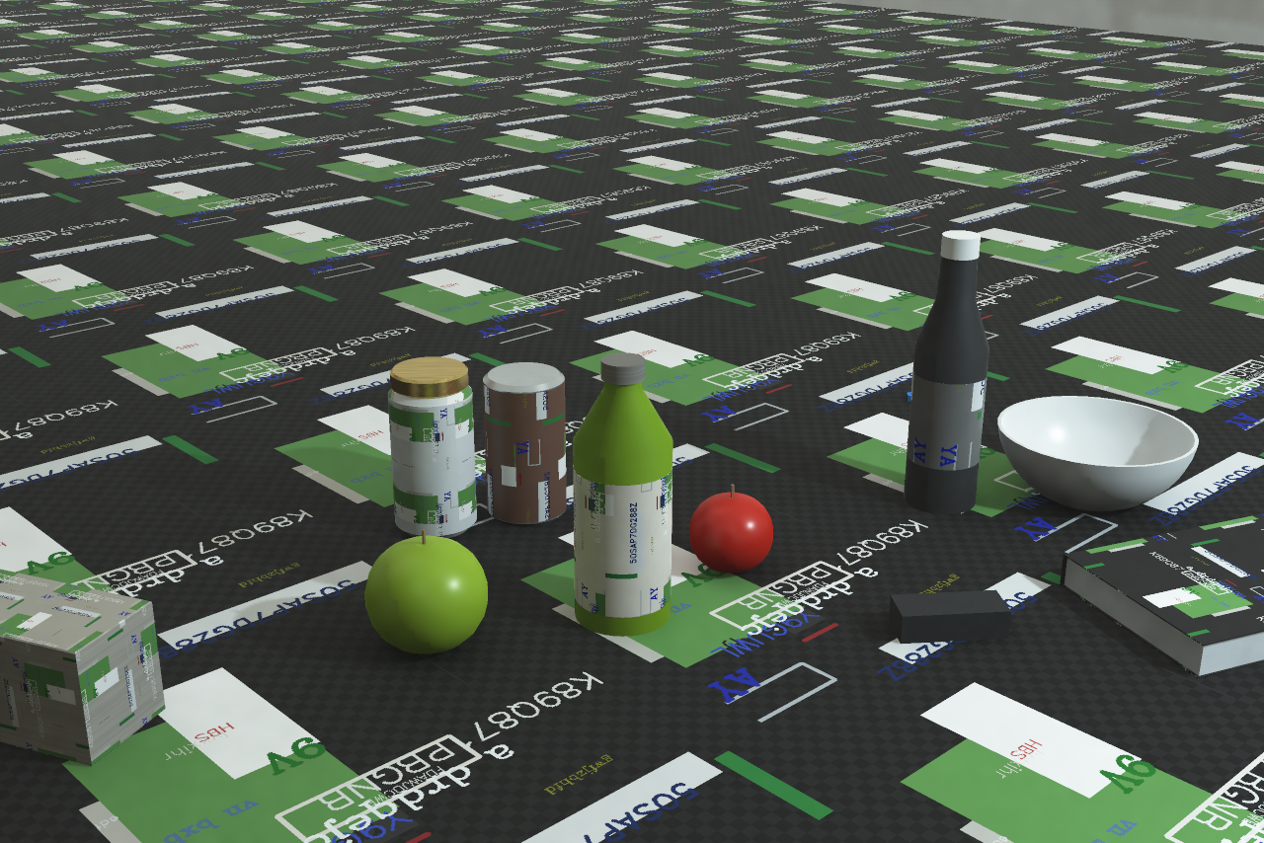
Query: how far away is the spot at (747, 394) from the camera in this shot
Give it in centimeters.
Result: 152.6
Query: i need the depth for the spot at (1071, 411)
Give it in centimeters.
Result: 135.0
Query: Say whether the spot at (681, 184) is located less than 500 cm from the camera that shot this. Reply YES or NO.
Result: YES
